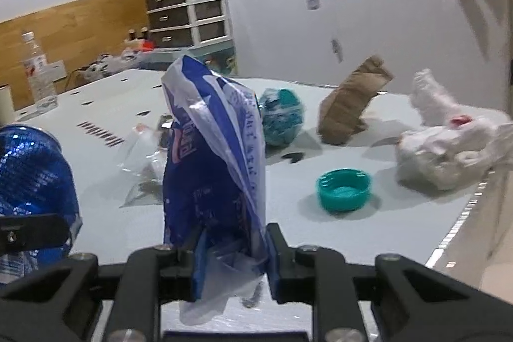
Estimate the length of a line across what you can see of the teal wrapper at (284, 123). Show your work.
Physical size ≈ 7.2 cm
Edge pixels: (278, 89), (288, 146)
Size in the image = sqrt((288 - 278)^2 + (146 - 89)^2) = 58 px
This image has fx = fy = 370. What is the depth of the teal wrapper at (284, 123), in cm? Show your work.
Distance from the camera = focal length * physical size / size in the image = 370 * 7.2 / 58 = 45.9 cm
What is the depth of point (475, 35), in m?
0.846
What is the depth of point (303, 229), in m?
0.303
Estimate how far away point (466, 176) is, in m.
0.307
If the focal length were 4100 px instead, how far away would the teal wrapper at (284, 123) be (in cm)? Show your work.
Distance from the camera = focal length * physical size / size in the image = 4100 * 7.2 / 58 = 509.0 cm
